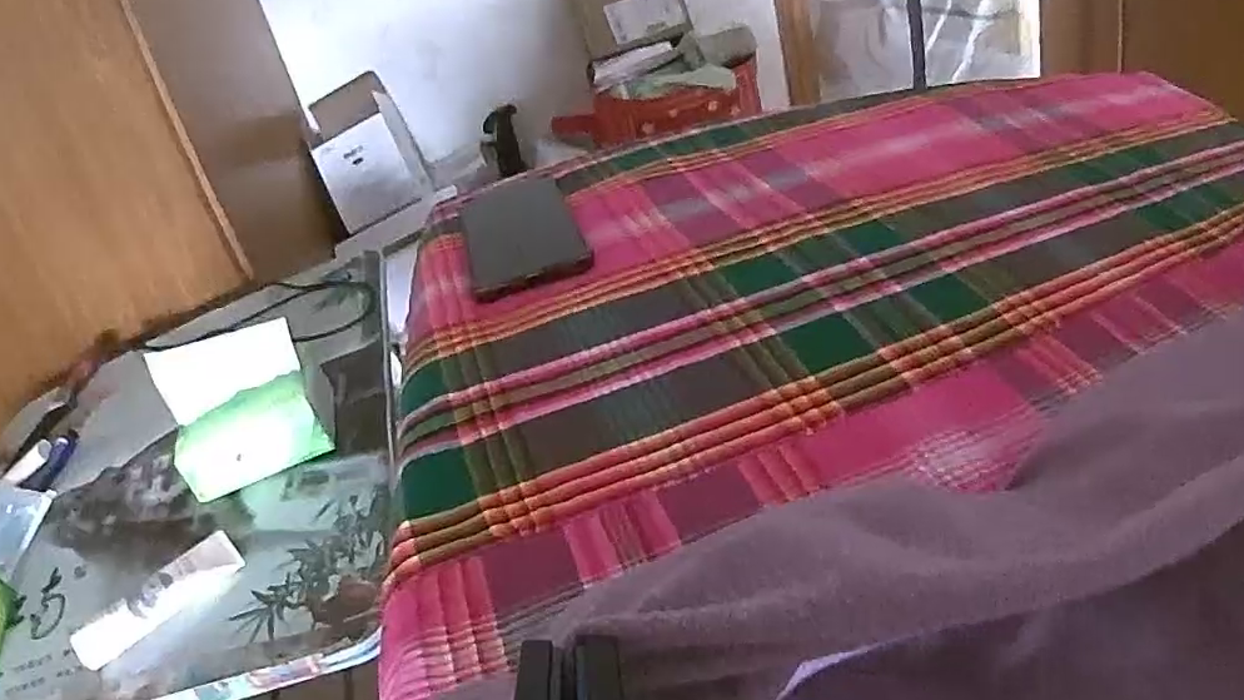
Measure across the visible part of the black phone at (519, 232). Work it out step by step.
Real size ~ 7.8 cm
Endpoints: (464, 249), (574, 217)
Apparent size = sqrt((574 - 464)**2 + (249 - 217)**2) = 115 px
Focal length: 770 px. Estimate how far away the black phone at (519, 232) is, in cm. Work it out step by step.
Distance from the camera = focal length * real size / apparent size = 770 * 7.8 / 115 = 52.2 cm
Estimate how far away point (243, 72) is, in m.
1.067
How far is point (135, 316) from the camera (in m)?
0.978
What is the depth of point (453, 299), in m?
0.473
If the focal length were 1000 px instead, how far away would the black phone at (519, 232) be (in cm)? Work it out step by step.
Distance from the camera = focal length * real size / apparent size = 1000 * 7.8 / 115 = 67.8 cm
